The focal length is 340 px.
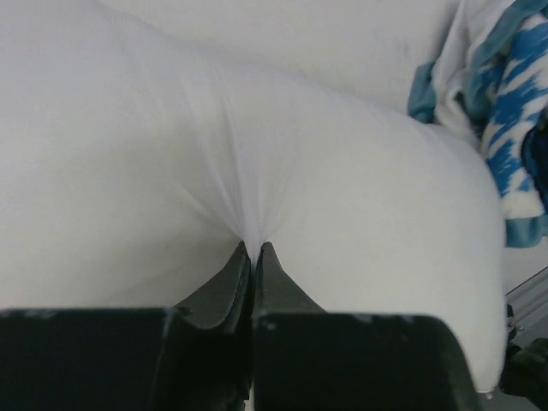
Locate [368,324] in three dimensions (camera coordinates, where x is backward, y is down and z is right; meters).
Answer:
(-0.032, 0.011, 0.009)

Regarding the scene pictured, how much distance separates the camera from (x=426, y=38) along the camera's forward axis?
47.7cm

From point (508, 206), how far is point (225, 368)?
443 mm

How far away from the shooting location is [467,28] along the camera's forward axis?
0.467 m

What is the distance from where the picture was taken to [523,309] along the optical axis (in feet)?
2.050

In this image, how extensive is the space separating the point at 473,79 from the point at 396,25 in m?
0.126

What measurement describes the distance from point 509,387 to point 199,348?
60.8 centimetres

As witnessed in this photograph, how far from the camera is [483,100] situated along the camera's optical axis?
43.8 cm

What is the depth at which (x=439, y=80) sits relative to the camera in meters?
0.477

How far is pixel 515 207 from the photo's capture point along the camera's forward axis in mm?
390

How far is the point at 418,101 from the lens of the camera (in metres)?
0.479

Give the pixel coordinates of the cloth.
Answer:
(248, 197)

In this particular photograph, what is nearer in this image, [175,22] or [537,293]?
[175,22]

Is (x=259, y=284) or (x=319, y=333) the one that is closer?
(x=319, y=333)

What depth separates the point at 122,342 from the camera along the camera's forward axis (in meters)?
0.031

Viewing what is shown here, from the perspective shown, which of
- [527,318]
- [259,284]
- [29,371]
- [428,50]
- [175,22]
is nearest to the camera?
[29,371]

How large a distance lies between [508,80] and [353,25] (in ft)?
0.657

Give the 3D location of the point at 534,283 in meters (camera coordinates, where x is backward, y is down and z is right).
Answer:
(-0.631, 0.141, 0.498)
